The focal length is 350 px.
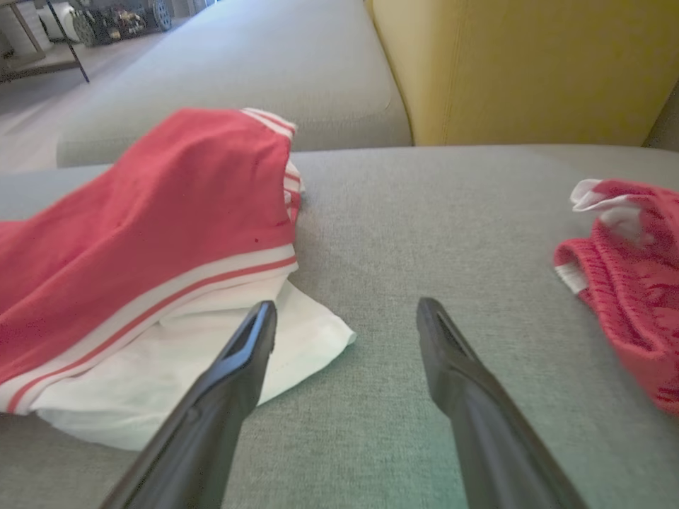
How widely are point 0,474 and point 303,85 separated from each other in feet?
1.794

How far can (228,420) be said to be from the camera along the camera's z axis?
7.1cm

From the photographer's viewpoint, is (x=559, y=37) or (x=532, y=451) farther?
(x=559, y=37)

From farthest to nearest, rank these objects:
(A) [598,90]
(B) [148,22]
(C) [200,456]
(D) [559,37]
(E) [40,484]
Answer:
(B) [148,22] → (A) [598,90] → (D) [559,37] → (E) [40,484] → (C) [200,456]

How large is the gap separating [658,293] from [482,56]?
345 millimetres

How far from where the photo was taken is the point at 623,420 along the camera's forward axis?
141 millimetres

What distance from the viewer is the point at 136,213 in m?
0.154

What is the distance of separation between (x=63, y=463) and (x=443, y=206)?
10.35 inches

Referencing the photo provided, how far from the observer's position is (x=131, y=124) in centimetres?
52.4

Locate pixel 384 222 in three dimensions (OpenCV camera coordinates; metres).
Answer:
(0.031, -0.022, 0.246)

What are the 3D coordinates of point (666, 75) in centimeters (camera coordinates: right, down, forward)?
(39.3, -21.6, 41.3)

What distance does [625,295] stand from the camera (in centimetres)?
15.7

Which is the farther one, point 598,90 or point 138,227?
point 598,90

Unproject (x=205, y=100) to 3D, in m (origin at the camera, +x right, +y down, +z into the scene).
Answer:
(-0.199, -0.229, 0.534)

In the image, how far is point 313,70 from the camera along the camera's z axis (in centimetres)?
59.3

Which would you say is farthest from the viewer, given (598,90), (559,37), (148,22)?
(148,22)

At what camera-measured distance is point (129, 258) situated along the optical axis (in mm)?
161

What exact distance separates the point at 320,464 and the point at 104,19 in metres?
3.534

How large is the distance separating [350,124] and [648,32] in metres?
0.355

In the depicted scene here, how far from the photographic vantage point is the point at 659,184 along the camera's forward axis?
29.0cm

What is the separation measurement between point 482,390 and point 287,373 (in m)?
0.109

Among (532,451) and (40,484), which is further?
(40,484)

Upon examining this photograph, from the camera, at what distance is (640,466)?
0.128 m
